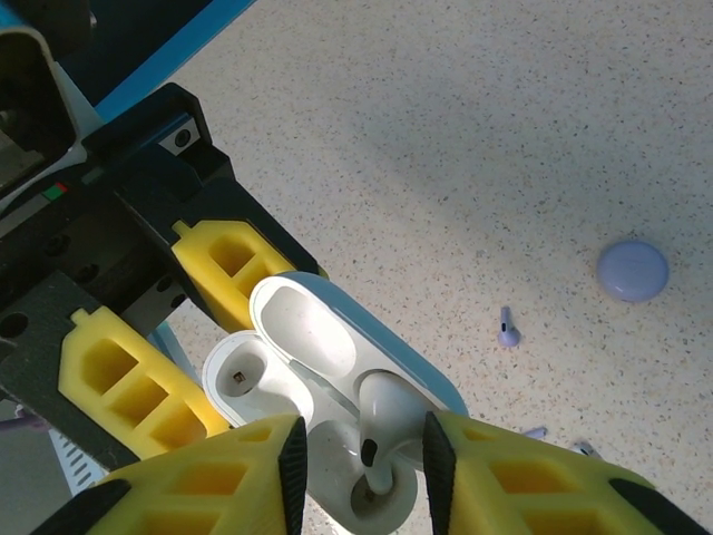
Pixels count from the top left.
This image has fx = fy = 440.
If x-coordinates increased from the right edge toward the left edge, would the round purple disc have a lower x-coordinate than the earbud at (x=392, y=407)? Yes.
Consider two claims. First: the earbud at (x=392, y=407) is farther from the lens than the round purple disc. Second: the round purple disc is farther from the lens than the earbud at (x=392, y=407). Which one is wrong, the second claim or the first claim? The first claim.
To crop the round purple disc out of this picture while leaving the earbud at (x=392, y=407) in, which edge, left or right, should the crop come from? Right.
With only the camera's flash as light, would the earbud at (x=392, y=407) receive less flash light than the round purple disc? No.
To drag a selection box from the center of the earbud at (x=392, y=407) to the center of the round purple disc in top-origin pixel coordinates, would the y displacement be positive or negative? Negative.
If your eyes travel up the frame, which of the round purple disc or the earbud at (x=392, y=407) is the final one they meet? The round purple disc.
